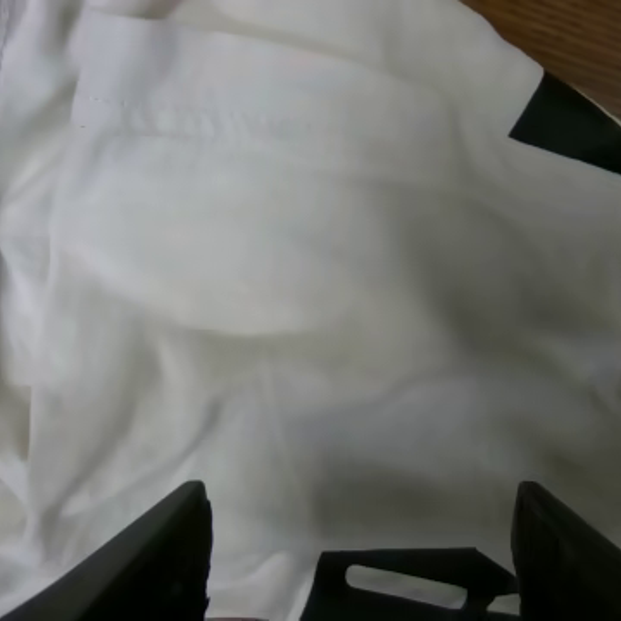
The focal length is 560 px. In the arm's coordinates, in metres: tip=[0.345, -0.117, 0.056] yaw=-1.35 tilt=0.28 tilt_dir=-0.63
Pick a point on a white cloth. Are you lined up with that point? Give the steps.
White cloth: at (333, 294)
Spot straight below the gripper: (316, 375)
Gap right in the picture ≈ 0.005 m
Gap up in the picture ≈ 0.022 m
Picture right, in the arm's axes = (cos(yaw), sin(yaw)) = (cos(-1.35), sin(-1.35)) = (0.219, -0.976)
Picture up, in the arm's axes = (-sin(yaw), cos(yaw)) = (0.976, 0.219)
Move = gap right × picture right + gap up × picture up = 0.005 × (0.219, -0.976) + 0.022 × (0.976, 0.219) = (0.023, 0.000) m
Goal = tip + move = (0.345, -0.117) + (0.023, 0.000) = (0.368, -0.117) m
Distance to move = √(0.023² + 0.000²) = 0.023 m
Lined up (within 0.02 m)? 0.023 ≥ 0.02, so no
